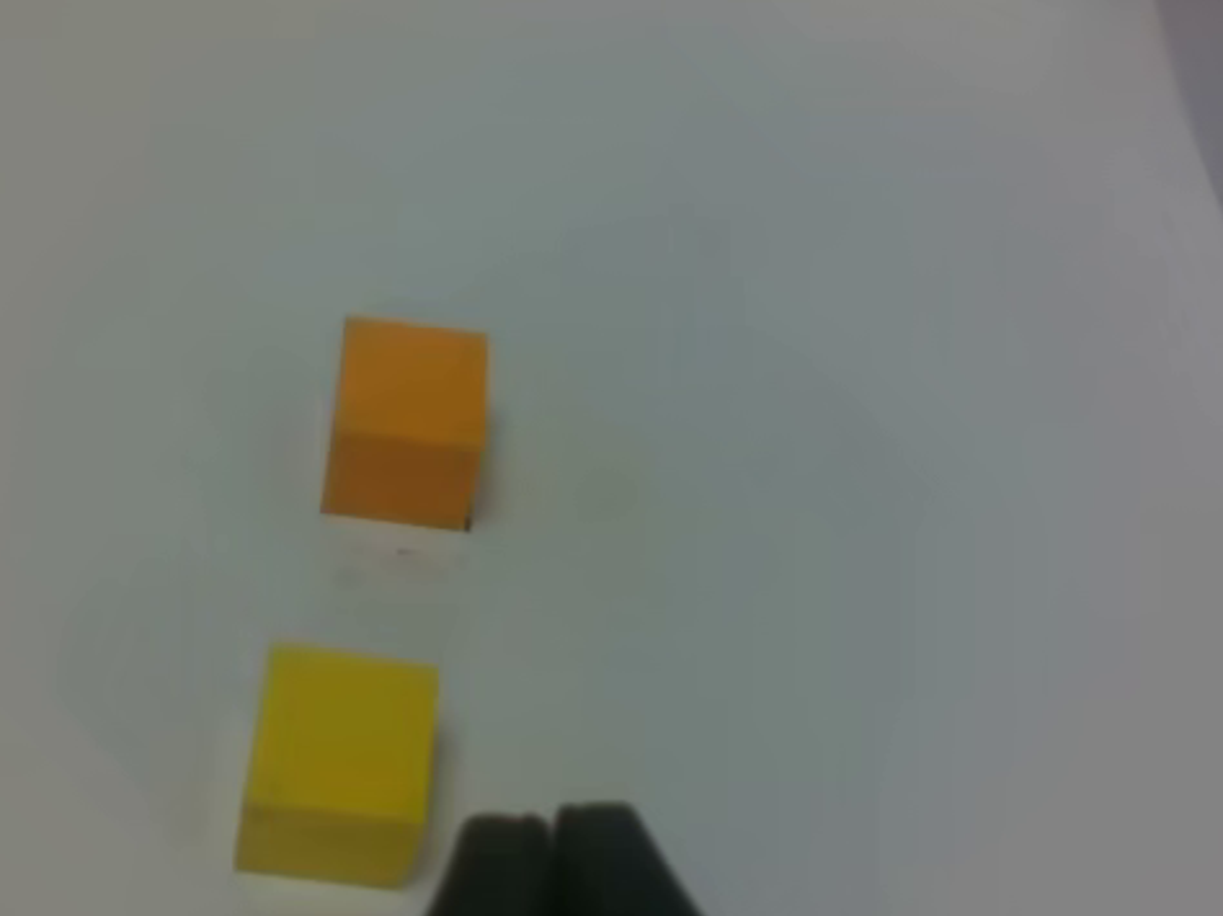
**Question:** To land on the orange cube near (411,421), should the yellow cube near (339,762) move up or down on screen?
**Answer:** up

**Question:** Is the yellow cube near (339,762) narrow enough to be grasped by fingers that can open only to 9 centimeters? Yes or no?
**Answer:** yes

